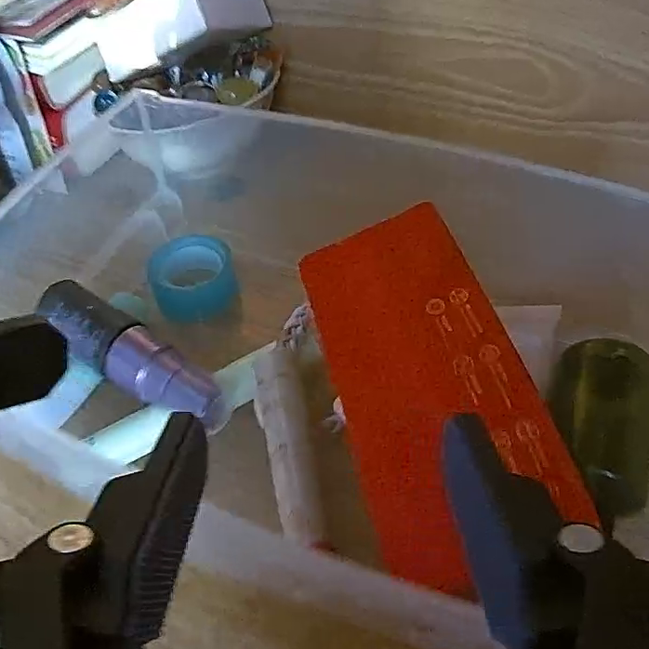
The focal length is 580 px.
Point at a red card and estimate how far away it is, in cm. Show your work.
Position in the image: (416, 343)
Opposite edges: (350, 442), (520, 359)
Apparent size = √((520 - 350)² + (442 - 359)²) = 189 px
Actual size ≈ 5.4 cm
Distance from the camera = focal length × actual size / apparent size = 580 × 5.4 / 189 = 16.6 cm
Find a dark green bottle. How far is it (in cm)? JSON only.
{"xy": [607, 385], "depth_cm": 17.0}
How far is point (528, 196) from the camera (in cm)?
20.3
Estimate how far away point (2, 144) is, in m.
0.30
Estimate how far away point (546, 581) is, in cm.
6.9
